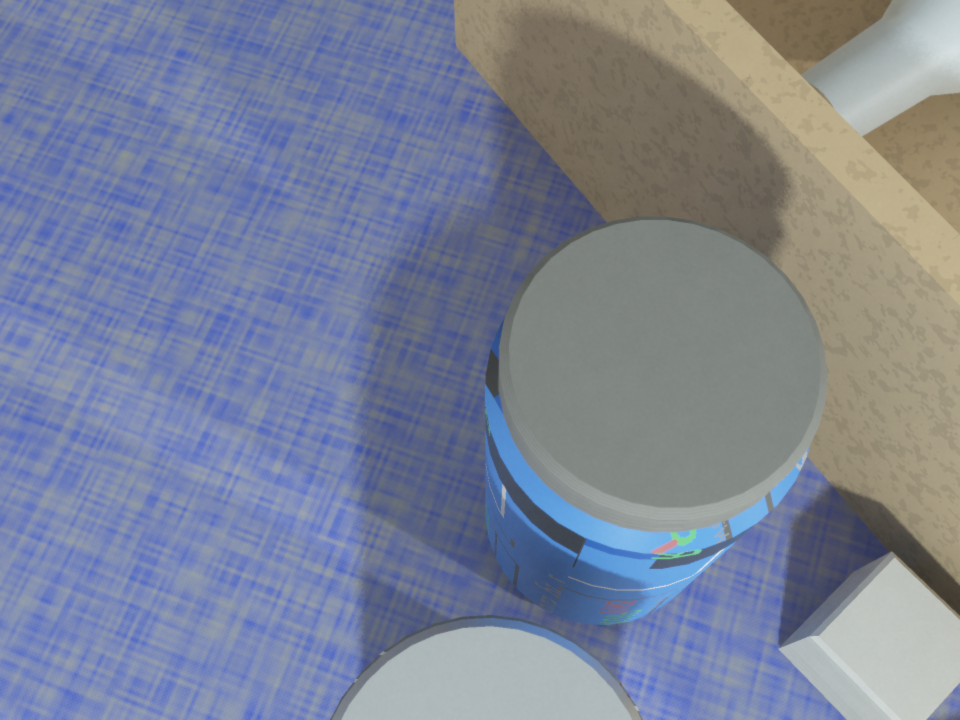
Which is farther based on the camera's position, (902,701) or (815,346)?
(902,701)

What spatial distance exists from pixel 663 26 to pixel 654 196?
71 millimetres

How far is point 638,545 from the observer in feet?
0.687

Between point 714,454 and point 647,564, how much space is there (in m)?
0.037

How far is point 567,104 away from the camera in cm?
34.9

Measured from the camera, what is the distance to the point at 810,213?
26.1 cm

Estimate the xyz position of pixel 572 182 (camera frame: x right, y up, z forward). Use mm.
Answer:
(35, 67, 383)

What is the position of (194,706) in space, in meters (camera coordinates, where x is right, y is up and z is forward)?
(-0.089, -0.107, 0.314)

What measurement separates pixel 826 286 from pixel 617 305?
0.304ft

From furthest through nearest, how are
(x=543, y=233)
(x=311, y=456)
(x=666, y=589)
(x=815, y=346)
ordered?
(x=543, y=233) > (x=311, y=456) > (x=666, y=589) > (x=815, y=346)

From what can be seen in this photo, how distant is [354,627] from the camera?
32.2 cm

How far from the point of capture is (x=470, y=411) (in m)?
0.349

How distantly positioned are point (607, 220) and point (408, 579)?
0.490ft

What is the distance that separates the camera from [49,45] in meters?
0.408

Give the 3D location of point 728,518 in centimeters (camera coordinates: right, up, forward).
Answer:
(5.0, -3.2, 20.4)

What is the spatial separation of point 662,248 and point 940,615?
0.152 metres

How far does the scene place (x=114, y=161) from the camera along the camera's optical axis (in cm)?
38.8

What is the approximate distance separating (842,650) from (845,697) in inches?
0.89

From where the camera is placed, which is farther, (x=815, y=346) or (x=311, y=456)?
(x=311, y=456)

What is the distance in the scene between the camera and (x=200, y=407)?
350 millimetres

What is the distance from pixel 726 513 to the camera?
0.645ft

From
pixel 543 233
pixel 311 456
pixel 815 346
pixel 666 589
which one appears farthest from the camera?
pixel 543 233
